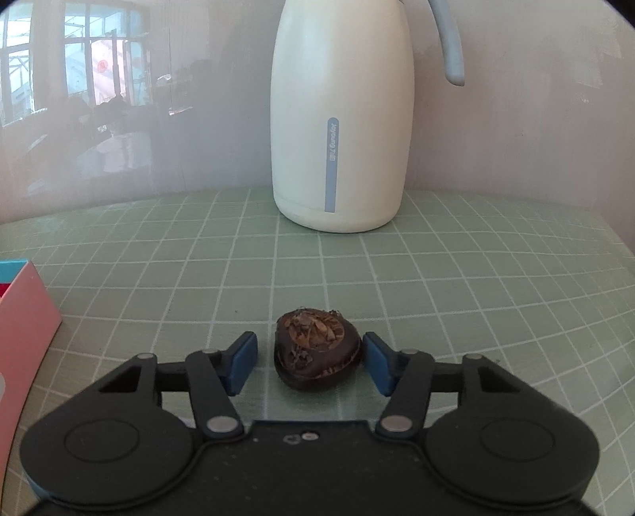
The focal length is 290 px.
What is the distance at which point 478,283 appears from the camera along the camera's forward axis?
0.682 feet

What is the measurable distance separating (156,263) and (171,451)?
0.214 meters

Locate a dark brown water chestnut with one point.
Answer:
(318, 353)

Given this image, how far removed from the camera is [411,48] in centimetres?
18.5

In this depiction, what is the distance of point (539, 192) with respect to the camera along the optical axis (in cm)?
35.5

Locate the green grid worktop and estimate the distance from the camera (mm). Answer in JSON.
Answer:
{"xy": [476, 286], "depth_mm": 205}

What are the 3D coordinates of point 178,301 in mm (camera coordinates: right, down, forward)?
(-93, 23, 193)

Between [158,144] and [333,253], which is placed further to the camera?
[158,144]

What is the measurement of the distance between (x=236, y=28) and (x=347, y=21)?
16.3cm

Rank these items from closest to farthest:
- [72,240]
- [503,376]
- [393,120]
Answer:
[503,376], [393,120], [72,240]

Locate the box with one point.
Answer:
(24, 318)

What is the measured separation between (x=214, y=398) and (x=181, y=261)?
0.187m

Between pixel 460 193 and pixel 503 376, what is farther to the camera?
pixel 460 193

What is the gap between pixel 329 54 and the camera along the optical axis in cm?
17.5

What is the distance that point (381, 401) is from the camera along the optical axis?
138mm

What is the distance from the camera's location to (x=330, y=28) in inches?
6.42

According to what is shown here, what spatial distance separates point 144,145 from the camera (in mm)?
316

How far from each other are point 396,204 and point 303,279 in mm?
119

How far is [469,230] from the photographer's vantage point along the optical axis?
0.271 metres

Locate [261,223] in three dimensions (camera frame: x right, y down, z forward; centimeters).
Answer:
(-4.7, -4.4, 27.6)
